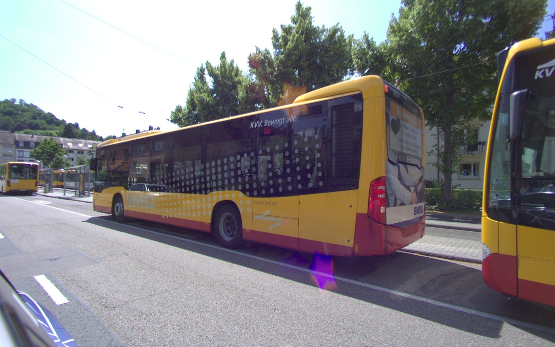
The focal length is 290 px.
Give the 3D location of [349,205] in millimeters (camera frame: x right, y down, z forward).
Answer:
(1133, 475, 4282)

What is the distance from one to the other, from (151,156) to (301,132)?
7.04 m

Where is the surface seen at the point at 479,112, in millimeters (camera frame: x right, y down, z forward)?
(11833, -3369, 16513)

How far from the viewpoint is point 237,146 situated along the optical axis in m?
8.82

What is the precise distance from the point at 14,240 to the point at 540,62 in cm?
1043

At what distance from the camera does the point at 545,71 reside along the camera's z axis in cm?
275

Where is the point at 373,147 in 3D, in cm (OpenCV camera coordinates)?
(144, -35, 412)

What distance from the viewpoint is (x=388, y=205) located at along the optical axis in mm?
4136

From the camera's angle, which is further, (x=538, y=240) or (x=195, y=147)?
(x=538, y=240)

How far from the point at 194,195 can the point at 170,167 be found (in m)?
5.06

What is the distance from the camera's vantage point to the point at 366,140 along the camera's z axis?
13.7 feet

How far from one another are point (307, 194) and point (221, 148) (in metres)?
4.92

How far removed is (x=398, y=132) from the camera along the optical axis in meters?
4.50

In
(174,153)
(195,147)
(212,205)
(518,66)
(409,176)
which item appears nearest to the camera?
(518,66)

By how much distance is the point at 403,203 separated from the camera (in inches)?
176

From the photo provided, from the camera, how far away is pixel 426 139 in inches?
229

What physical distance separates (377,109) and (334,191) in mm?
1355

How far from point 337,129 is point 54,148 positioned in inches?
3654

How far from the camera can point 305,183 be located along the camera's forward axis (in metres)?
5.71

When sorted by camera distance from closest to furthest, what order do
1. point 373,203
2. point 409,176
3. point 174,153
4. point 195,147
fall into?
point 373,203
point 409,176
point 195,147
point 174,153

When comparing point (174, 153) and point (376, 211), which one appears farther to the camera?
point (174, 153)

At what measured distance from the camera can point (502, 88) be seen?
10.0 ft
